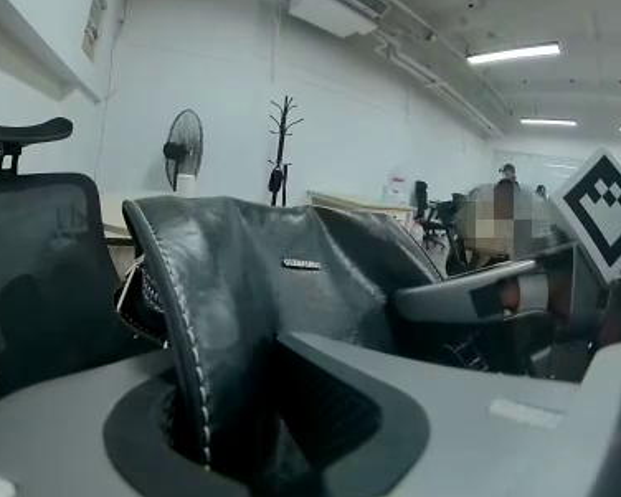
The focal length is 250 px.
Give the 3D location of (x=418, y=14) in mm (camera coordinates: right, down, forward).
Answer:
(1602, -2964, 2437)

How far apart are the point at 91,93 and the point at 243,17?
1.852 metres

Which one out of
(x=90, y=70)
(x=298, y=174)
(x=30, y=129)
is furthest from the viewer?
(x=298, y=174)

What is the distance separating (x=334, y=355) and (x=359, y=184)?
377.5 centimetres

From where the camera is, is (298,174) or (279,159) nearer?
(279,159)

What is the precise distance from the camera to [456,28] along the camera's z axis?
264.2cm

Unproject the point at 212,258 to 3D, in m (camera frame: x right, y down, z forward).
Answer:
(-0.042, 0.005, 0.103)

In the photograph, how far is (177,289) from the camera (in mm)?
88

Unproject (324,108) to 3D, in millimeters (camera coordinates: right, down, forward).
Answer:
(237, -1787, 2943)

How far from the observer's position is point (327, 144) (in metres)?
3.126

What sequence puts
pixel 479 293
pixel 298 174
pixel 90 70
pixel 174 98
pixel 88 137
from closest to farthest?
pixel 479 293 < pixel 90 70 < pixel 88 137 < pixel 174 98 < pixel 298 174

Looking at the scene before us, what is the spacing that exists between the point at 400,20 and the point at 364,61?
79.9cm

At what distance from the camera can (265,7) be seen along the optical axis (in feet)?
6.781

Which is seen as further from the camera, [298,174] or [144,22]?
[298,174]

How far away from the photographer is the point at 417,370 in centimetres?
8.5

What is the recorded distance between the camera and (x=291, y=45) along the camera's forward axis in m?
2.417

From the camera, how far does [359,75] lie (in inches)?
122.80

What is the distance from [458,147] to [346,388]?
6.685 meters

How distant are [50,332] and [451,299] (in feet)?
2.485

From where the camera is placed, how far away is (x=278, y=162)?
241.1 cm

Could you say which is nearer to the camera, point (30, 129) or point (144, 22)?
point (30, 129)

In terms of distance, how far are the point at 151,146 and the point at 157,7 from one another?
1.471 metres

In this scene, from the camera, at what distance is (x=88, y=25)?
0.839m
